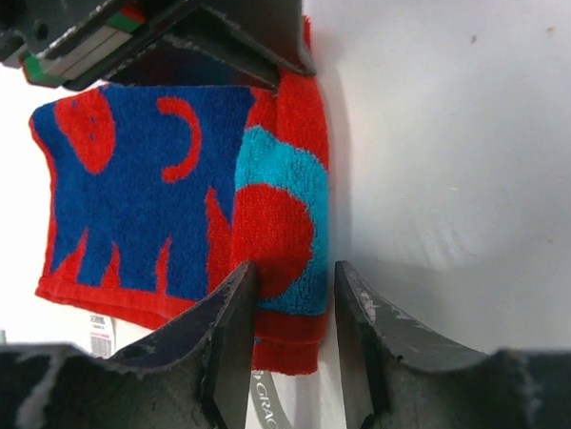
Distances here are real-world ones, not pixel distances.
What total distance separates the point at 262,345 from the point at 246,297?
36 millimetres

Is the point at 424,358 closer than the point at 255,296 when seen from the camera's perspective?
Yes

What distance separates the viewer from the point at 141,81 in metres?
0.106

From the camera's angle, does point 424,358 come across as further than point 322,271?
No

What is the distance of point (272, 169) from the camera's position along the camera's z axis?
0.487ft

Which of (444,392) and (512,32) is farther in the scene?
(512,32)

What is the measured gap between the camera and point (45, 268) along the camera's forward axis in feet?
0.905

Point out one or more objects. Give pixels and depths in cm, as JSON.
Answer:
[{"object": "white desk", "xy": [509, 176], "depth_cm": 11.7}]

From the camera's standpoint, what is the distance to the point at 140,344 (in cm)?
7.7

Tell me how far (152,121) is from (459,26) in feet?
0.482

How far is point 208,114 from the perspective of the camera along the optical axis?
0.602ft

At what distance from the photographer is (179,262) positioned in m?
0.194

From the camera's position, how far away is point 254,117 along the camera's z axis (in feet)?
0.530

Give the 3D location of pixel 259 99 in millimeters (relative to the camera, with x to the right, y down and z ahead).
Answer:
(-10, -45, 163)

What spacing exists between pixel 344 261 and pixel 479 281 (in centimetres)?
4.2

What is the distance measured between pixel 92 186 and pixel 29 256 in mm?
140

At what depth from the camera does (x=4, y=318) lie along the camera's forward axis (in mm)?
369

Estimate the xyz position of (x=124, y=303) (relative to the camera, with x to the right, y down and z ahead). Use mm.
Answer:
(-86, 47, 222)
